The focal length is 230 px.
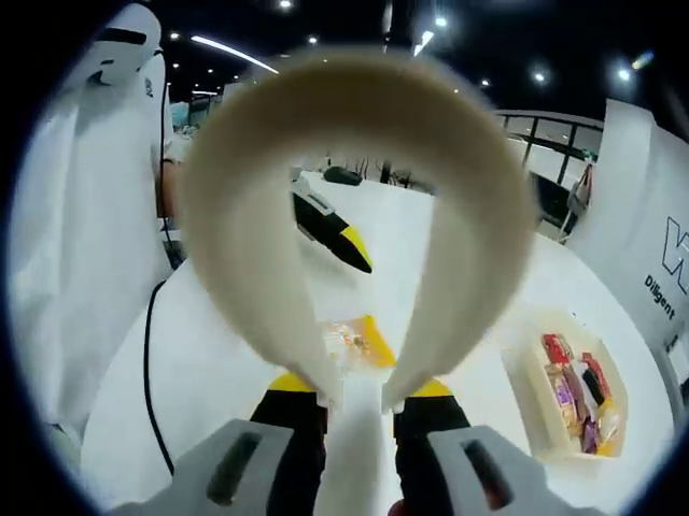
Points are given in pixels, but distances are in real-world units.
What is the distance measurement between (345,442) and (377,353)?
69mm

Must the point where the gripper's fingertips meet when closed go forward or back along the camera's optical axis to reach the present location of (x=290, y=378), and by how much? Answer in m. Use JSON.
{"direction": "back", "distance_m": 0.041}

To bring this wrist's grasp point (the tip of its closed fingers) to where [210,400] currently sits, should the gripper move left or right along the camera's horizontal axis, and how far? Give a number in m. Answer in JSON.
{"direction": "left", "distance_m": 0.104}

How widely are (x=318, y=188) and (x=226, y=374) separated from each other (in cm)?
42.3

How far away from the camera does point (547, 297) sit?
293 millimetres

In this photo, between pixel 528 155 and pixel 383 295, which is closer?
pixel 383 295

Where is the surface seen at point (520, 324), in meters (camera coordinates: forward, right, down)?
(0.223, 0.205, 0.071)

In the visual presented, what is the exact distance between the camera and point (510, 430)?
0.368ft

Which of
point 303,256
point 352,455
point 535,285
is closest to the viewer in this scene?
point 352,455

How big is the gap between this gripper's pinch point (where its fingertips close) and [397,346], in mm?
53

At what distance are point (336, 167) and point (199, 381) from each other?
0.547 metres

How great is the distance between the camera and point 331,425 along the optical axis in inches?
4.47

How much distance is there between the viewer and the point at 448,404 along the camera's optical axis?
71mm

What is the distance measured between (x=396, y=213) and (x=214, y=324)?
367mm

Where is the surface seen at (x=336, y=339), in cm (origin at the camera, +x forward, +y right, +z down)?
(15.3, -1.4, 5.0)

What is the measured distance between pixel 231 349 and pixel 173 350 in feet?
0.165

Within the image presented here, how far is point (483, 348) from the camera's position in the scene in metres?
0.184

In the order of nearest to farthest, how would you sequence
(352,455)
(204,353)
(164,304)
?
(352,455) < (204,353) < (164,304)

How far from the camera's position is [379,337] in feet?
0.565

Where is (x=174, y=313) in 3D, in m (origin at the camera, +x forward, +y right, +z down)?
(0.147, -0.157, 0.040)

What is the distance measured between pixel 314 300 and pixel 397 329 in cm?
7.8

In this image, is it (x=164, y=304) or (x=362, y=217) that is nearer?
(x=164, y=304)

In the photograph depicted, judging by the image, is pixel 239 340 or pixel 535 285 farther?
pixel 535 285

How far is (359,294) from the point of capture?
219 millimetres

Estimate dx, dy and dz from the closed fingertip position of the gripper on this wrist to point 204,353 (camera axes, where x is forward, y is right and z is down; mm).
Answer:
(2, -122, 7)

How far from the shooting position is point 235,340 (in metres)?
0.147

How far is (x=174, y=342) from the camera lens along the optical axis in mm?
127
